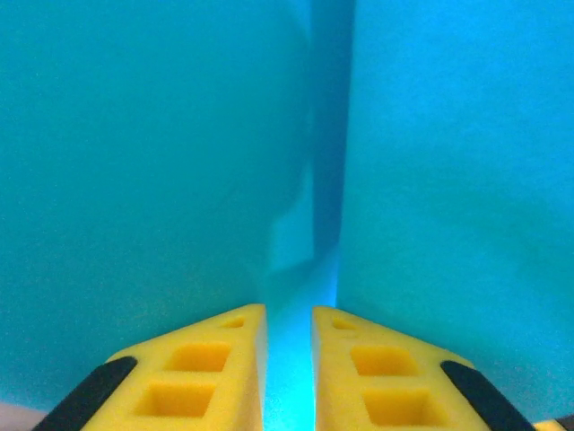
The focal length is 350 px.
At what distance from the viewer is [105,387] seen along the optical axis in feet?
0.180

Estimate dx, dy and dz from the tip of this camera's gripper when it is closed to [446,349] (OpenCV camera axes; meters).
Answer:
(0.031, -0.003, -0.026)

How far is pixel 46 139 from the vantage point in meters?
0.051

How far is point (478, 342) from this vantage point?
66mm

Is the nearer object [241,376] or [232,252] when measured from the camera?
[241,376]

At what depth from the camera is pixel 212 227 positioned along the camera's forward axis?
74 mm

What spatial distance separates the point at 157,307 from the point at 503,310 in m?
0.065

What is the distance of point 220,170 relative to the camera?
0.229 feet

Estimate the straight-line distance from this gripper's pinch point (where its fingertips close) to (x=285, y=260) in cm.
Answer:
1.8

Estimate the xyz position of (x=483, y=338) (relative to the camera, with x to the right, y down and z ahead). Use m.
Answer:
(0.037, 0.023, 0.065)

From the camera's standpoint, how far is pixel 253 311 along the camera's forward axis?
8.5 cm

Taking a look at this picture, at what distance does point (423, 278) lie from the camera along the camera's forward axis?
6.6cm

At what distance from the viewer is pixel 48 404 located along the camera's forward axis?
6.4 centimetres

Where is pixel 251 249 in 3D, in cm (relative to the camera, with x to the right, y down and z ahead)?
(-0.8, 0.8, 8.3)

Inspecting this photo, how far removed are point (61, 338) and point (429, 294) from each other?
0.222 feet

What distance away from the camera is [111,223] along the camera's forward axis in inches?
2.38

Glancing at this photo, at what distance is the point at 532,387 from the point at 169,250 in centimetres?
7.3

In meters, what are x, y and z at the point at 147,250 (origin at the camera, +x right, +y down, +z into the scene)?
(-0.026, 0.007, 0.066)

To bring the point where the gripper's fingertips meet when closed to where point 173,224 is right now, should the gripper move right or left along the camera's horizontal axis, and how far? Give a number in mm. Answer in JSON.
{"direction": "left", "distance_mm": 23}

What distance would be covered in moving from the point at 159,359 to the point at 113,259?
0.020m
